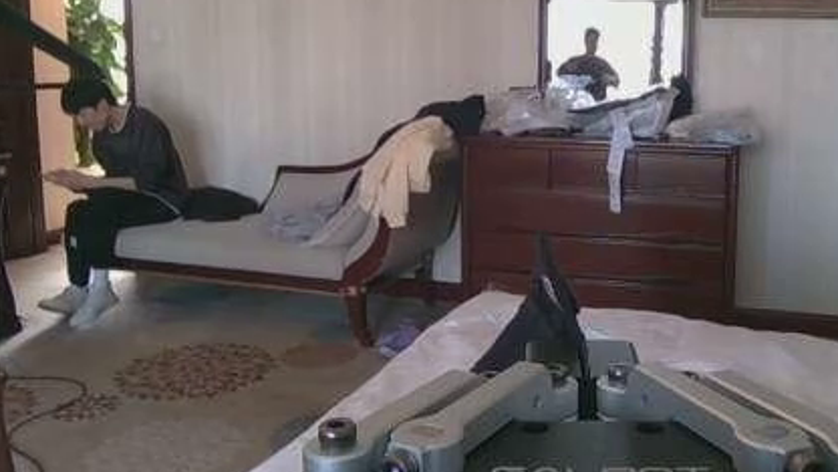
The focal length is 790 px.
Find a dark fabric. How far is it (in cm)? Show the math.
Location: (137, 154)
Endpoints: (133, 179), (161, 121)
Size in the image = sqrt((161 - 133)^2 + (179 - 121)^2) = 64 px
Actual size ≈ 31.1 cm
Depth = focal length * actual size / size in the image = 790 * 31.1 / 64 = 383.9 cm
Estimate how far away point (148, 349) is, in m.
3.247
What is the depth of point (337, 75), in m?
4.100
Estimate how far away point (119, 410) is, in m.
2.683
